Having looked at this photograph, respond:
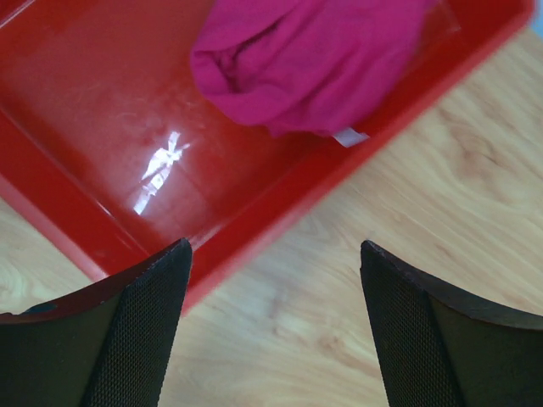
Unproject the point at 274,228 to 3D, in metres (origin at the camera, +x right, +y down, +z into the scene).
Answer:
(-0.002, 0.019, 0.276)

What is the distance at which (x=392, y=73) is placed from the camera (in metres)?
0.304

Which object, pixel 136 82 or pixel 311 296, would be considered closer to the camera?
pixel 136 82

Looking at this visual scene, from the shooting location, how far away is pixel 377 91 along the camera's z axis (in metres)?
0.301

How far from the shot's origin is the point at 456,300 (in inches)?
3.33

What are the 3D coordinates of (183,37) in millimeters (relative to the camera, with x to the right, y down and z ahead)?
(-86, -154, 301)

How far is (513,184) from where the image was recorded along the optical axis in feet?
1.326

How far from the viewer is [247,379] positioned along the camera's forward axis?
0.384 metres

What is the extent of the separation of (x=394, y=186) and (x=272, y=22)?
215 millimetres

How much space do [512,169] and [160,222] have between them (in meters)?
0.414

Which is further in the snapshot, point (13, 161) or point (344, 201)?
point (344, 201)

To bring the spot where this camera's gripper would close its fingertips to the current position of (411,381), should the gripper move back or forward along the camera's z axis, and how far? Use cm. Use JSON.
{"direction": "back", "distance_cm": 5.3}

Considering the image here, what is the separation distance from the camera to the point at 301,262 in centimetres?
37.0

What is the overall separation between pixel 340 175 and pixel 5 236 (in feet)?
1.033

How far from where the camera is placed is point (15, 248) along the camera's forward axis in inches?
12.24

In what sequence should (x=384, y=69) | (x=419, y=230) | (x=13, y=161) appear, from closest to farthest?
(x=13, y=161)
(x=384, y=69)
(x=419, y=230)

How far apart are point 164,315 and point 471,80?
0.402 metres

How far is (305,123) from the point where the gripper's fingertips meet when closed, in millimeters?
170

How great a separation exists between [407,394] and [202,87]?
0.854 ft

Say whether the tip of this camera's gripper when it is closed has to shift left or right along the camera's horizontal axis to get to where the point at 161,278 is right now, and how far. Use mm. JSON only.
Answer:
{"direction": "left", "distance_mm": 40}

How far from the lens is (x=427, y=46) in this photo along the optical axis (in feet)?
1.121

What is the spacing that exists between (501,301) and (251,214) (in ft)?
1.190

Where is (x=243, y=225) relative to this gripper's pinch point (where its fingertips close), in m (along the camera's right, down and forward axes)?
(-0.030, -0.002, 0.162)

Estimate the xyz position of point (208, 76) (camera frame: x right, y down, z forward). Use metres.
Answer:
(-0.059, -0.110, 0.280)

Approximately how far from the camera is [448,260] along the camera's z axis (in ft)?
1.335

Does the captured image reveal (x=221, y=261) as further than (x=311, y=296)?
No

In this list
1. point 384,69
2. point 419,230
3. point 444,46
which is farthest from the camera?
point 419,230
